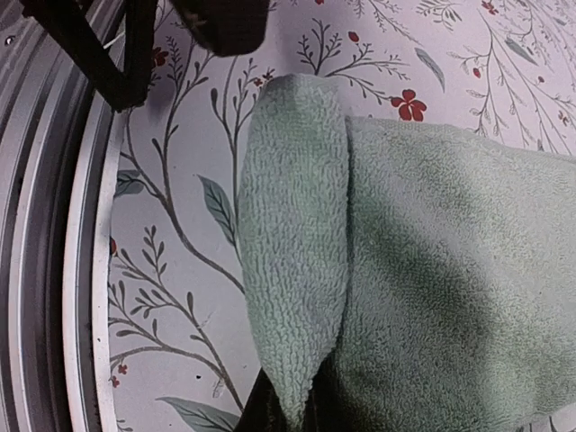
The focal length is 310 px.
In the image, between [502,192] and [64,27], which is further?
[502,192]

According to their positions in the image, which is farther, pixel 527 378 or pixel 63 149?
pixel 63 149

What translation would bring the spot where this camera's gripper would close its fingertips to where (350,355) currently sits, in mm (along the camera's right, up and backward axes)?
(19, 5, 0)

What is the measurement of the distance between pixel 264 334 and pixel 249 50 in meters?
0.075

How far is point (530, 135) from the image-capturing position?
0.136 meters

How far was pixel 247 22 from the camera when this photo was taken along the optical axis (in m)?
0.060

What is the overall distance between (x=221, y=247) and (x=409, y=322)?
0.239 ft

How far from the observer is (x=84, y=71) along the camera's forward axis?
8.8 cm

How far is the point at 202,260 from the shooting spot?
0.351ft

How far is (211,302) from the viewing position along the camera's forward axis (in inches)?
4.06

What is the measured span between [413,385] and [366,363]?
2.1 centimetres

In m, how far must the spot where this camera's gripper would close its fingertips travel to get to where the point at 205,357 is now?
0.031

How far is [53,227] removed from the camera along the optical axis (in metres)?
0.123

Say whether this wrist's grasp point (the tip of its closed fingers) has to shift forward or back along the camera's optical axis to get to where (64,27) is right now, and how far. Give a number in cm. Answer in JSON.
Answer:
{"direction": "back", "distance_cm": 1.8}

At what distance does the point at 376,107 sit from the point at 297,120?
55 millimetres

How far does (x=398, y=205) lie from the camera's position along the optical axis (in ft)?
0.352

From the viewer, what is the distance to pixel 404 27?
0.151 m

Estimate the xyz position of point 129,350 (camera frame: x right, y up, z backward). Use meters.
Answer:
(-0.059, -0.051, -0.095)

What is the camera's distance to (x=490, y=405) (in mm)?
88

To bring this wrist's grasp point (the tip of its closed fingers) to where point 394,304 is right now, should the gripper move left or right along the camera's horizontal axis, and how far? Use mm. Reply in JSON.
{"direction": "right", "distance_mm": 35}

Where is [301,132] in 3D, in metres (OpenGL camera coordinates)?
(0.004, 0.026, -0.094)

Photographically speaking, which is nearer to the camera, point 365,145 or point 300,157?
point 300,157

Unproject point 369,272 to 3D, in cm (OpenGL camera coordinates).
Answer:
(2.8, -2.0, -10.4)

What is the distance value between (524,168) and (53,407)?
10.28 inches

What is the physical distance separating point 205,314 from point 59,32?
117 mm
